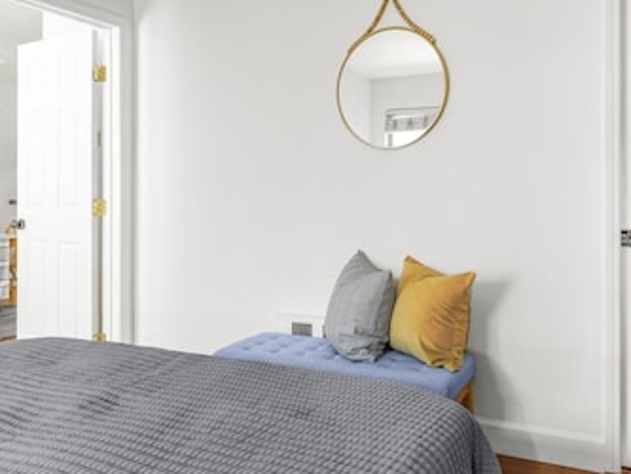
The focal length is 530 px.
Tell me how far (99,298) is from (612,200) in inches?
117

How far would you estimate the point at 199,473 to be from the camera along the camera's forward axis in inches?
38.2

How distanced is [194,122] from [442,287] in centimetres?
183

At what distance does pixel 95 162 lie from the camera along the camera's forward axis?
3.49 metres

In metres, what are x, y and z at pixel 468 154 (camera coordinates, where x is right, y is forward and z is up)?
(0.71, 2.35, 0.38)

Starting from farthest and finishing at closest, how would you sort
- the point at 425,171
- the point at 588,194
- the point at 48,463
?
1. the point at 425,171
2. the point at 588,194
3. the point at 48,463

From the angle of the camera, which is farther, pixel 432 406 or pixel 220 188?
pixel 220 188

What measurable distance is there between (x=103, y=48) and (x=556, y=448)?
3.33 meters

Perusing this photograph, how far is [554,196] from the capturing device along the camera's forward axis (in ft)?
7.06

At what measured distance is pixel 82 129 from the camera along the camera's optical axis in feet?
11.5

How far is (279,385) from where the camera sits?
1.36 meters

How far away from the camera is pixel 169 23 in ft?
10.9

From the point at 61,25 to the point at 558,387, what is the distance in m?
3.71

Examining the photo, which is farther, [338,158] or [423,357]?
[338,158]

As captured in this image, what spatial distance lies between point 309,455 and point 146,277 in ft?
8.88

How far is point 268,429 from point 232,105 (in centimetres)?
231

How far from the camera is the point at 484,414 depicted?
239 centimetres

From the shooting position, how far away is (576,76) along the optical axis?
6.74 feet

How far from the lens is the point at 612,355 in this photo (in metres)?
2.06

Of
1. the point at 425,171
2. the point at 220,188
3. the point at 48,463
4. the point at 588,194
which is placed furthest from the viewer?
the point at 220,188

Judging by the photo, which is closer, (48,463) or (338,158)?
(48,463)

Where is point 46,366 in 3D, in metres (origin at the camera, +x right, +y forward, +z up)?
(-0.68, 1.60, -0.33)

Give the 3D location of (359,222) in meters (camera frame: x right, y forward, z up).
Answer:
(0.23, 2.70, 0.08)
